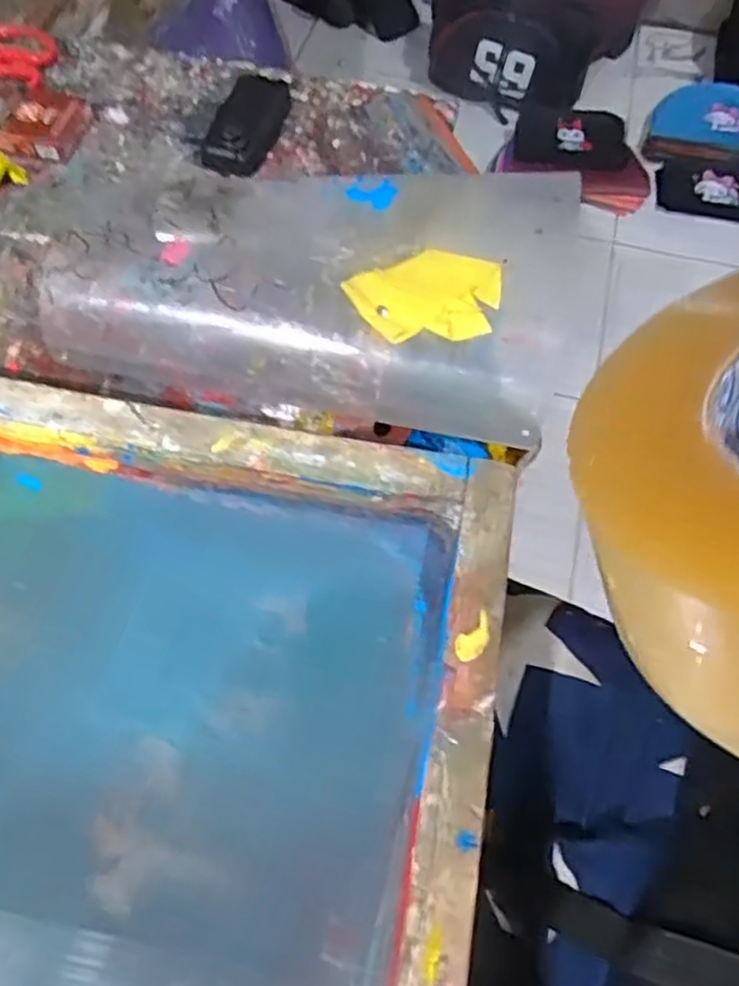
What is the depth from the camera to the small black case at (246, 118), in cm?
60.4
